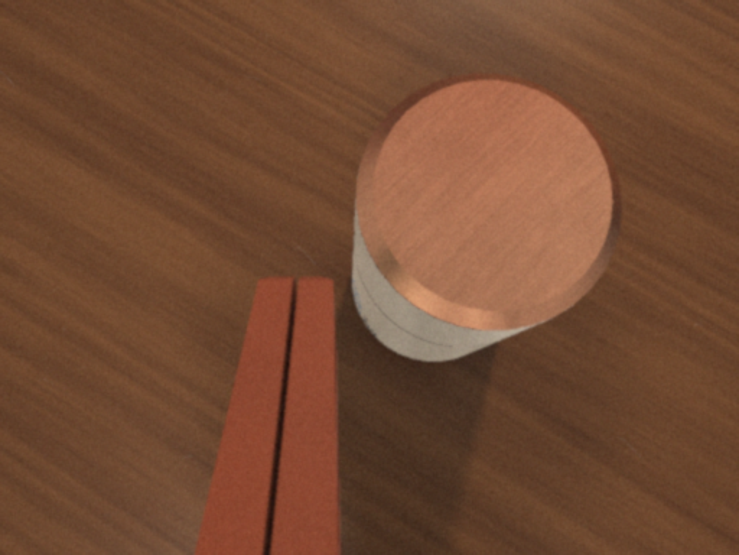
[request] Depth of the can located at column 479, row 216 from the viewer?
[reply] 159 mm.
[request] How far off is the point at column 150, row 205 from whoever took this picture?
[reply] 282 mm.
[request] Quick check: how far is the point at column 159, row 385 from the can located at column 479, row 216?
[reply] 166 mm.
[request] What is the Euclidean distance between the point at column 163, row 528 and the point at column 290, row 253?
[reply] 119 mm.
[request] Less than 600 mm between the lens and the point at column 182, row 547? Reply YES or NO.
[reply] YES.
[request] What's the depth to the point at column 290, row 253?
[reply] 281 mm.
[request] Where along the depth axis is the point at column 707, row 299, counting from the camera?
[reply] 283 mm.
